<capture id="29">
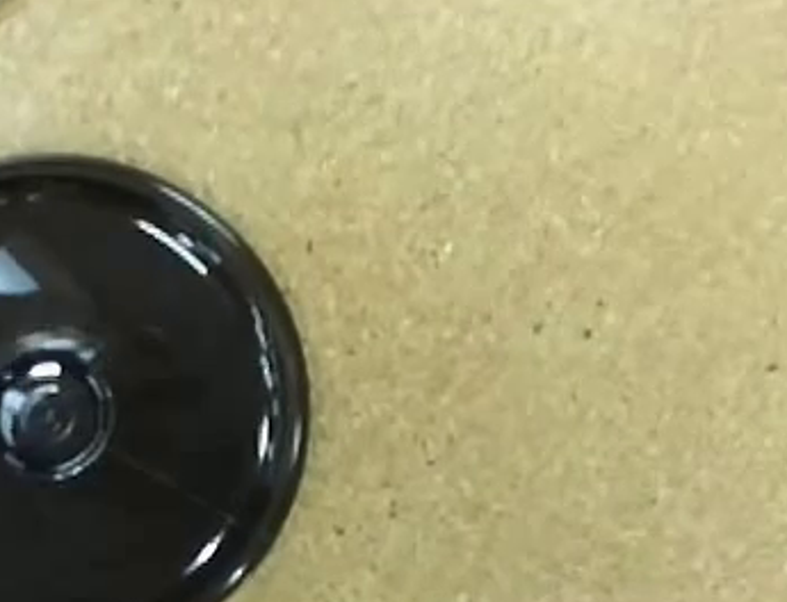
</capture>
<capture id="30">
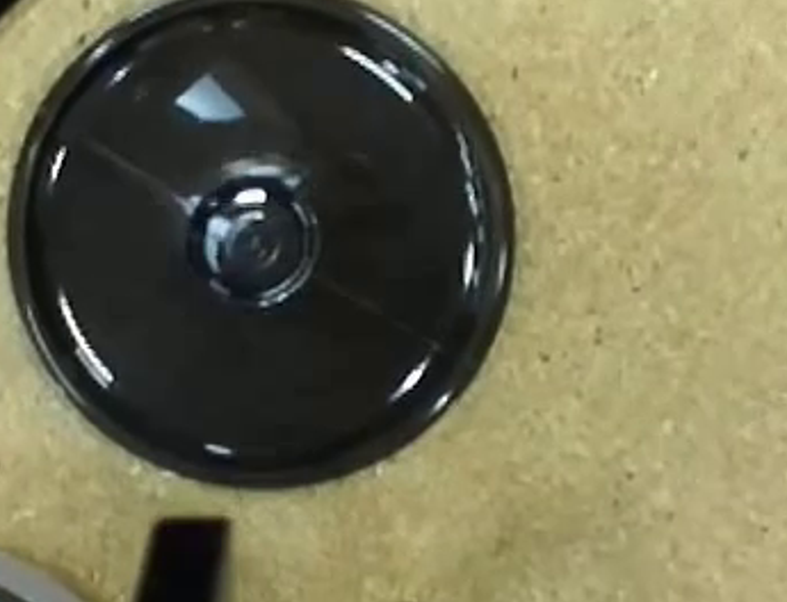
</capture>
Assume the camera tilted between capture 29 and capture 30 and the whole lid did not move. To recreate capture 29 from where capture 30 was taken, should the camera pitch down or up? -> up
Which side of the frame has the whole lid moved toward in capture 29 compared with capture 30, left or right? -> left
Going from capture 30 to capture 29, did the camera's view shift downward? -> no
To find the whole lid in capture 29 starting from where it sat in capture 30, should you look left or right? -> left
